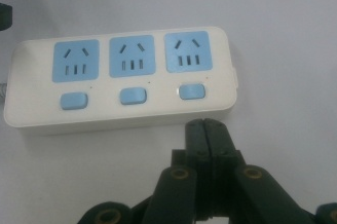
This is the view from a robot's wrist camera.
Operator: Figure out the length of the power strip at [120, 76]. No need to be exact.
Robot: ~16 cm
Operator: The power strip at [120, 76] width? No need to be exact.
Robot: ~7 cm
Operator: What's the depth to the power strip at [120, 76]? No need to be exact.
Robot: ~16 cm
